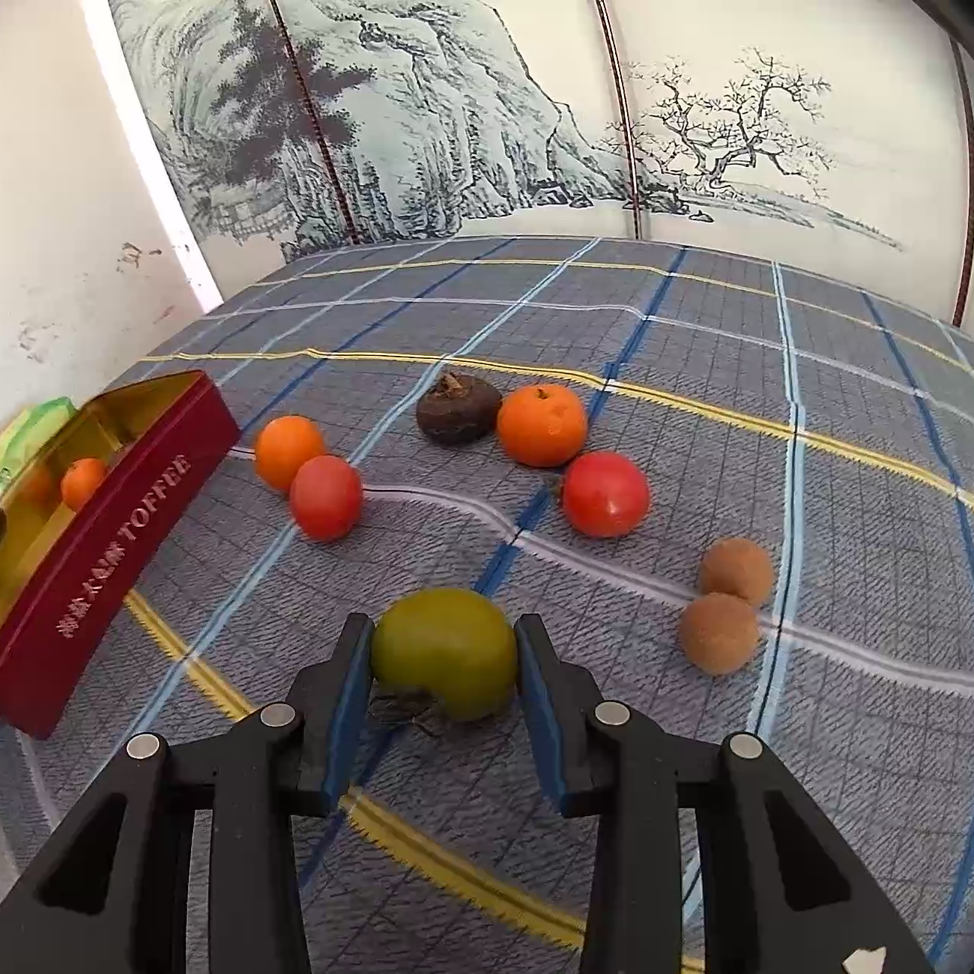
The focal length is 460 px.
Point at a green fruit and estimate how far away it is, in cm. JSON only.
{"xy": [442, 651], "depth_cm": 10.9}
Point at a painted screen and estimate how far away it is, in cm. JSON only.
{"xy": [446, 121], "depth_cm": 50.0}
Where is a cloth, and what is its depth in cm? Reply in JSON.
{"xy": [822, 419], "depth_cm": 17.8}
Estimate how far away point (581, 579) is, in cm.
15.3
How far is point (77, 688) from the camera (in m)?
0.160
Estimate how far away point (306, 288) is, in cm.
52.1
